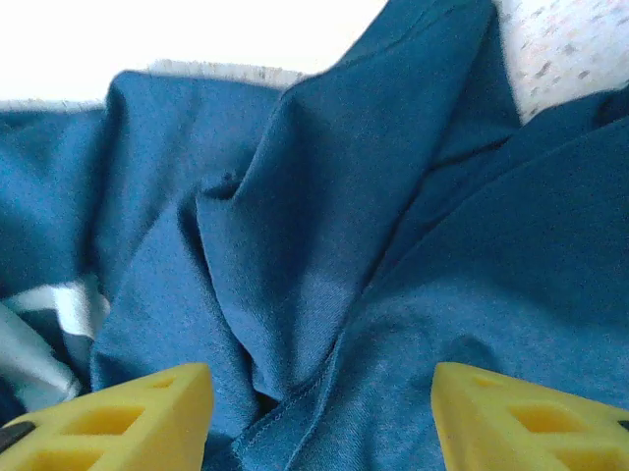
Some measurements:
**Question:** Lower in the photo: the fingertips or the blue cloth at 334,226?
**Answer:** the fingertips

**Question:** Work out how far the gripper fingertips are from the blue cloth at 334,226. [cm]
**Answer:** 4.7 cm

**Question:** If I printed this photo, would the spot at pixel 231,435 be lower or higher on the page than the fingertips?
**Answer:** lower

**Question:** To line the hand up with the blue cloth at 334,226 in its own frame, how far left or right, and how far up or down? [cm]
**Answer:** right 0.4 cm and up 2.3 cm

